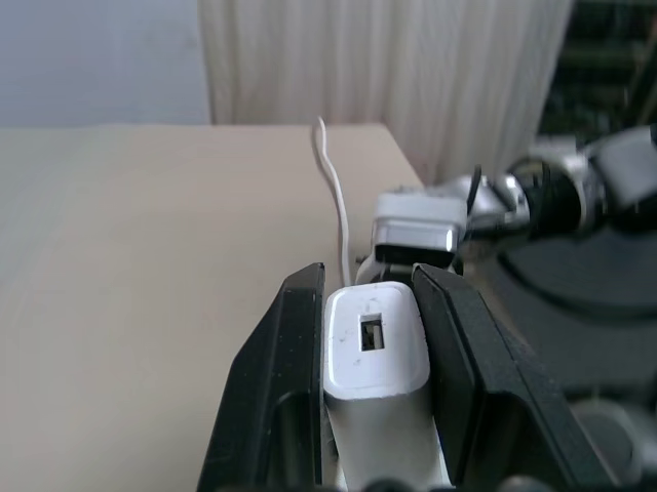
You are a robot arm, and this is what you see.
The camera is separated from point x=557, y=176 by 306 mm.
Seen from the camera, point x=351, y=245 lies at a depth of 379 mm.
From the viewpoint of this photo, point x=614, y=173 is 303 mm away.
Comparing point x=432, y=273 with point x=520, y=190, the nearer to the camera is point x=432, y=273.
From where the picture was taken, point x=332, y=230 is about 399 mm away.
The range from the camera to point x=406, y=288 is 93 mm.
